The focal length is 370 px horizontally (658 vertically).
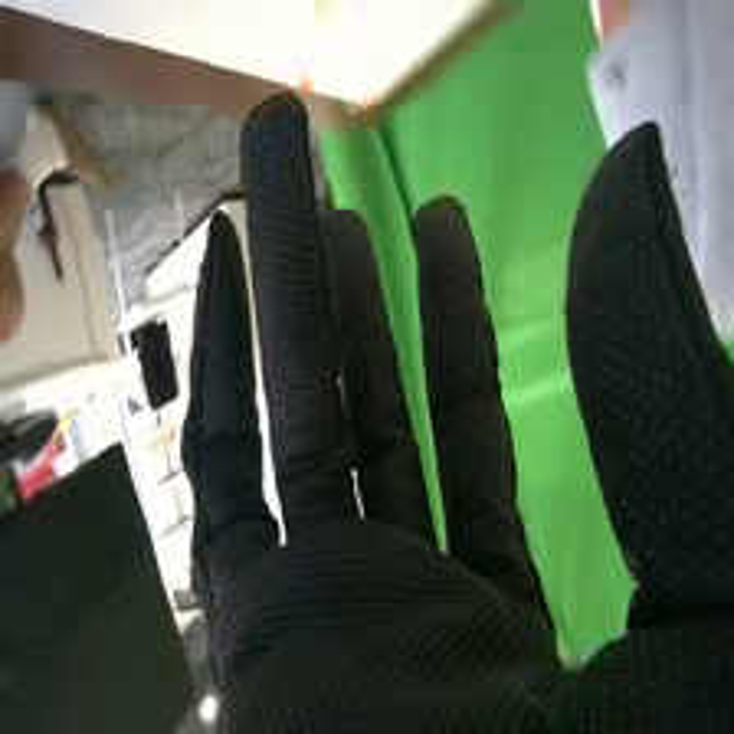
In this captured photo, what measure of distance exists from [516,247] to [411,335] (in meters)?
0.375

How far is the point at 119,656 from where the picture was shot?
2.324 feet

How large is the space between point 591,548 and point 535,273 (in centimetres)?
54.9

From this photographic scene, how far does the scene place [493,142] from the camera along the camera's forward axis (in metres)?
1.094

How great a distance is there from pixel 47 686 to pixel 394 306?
1.018m

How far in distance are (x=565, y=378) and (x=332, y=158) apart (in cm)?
85.3

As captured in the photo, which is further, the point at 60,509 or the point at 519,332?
the point at 519,332

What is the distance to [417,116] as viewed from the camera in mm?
1201

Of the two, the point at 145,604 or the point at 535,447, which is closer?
the point at 145,604

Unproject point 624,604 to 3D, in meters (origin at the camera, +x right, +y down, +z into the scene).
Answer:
(0.810, 0.432, 1.171)

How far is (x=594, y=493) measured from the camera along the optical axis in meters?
1.164

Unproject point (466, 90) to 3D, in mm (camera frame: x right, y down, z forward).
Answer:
(291, -467, 1115)

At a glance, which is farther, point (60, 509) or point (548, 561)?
point (548, 561)

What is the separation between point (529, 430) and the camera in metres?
1.203

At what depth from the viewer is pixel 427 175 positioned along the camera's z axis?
1206 millimetres

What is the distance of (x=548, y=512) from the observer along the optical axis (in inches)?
48.56

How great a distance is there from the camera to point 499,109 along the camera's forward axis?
3.533 feet

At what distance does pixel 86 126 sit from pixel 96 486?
113.3 centimetres

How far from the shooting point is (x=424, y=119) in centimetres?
119.1

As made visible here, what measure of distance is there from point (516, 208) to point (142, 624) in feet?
3.645

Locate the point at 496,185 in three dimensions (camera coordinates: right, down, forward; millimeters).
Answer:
(375, -301, 1101)
